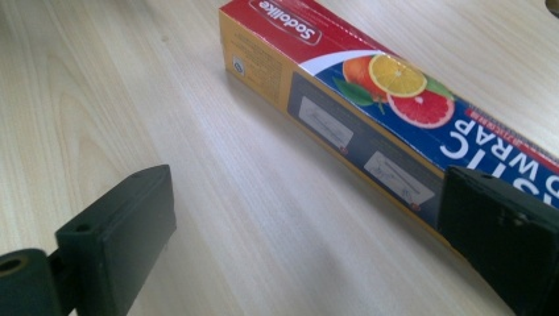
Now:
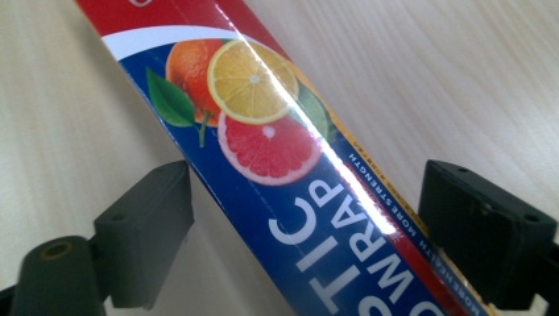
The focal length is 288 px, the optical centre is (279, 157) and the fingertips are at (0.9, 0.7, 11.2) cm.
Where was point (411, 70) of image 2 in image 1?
[450, 76]
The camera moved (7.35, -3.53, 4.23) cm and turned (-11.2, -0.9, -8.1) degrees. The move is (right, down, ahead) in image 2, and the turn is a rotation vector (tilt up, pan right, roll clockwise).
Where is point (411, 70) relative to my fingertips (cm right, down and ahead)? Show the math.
Match in image 1: (450, 76)
Lens distortion: small
With the camera's turn undone = (450, 76) rotated by (11.2, 0.9, 8.1) degrees = (483, 38)
Disparity in x = 483 - 411 = 72 px
Pixels from centre = 483 - 279 = 204 px
Depth = (focal length * move right - pixels from centre * move ahead) / disparity = (288 * 7.35 - 204 * 4.23) / 72 = (2116.8 - 862.92) / 72 = 1253.88 / 72 = 17.4 cm
Right of the camera ≈ 8.2 cm
Down from the camera ≈ -5.4 cm
Offset = (right, down, depth) - fingertips = (8.2, -5.4, 17.4) - (0.9, 0.7, 11.2) = (7.3, -6.1, 6.2) cm
Between the fingers? no
